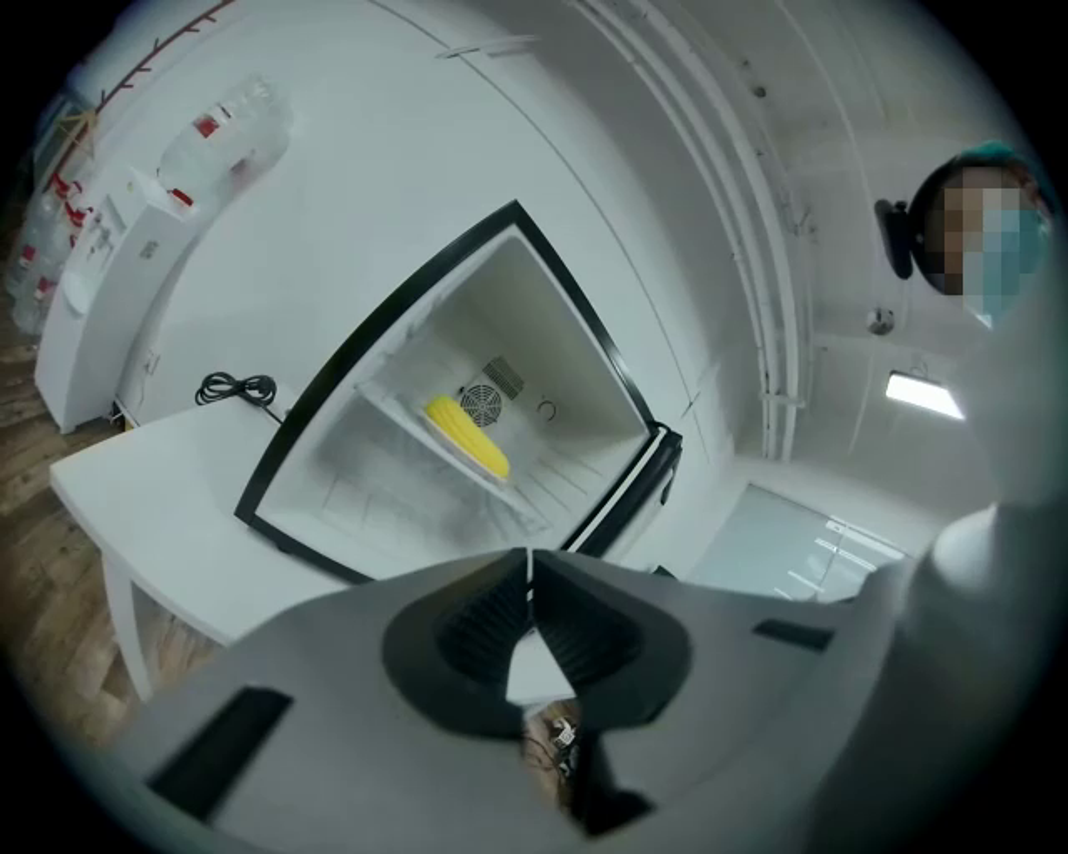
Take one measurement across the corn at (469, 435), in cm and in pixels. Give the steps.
True size ≈ 15.0 cm
Opposite edges: (431, 400), (508, 472)
Apparent size = √((508 − 431)² + (472 − 400)²) = 105 px
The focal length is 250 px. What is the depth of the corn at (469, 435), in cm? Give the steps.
Depth = focal length × true size / apparent size = 250 × 15.0 / 105 = 35.7 cm
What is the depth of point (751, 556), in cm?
171.2
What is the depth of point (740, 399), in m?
2.090
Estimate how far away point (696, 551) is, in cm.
206.4
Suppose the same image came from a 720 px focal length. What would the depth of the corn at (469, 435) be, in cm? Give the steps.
Depth = focal length × true size / apparent size = 720 × 15.0 / 105 = 102.9 cm
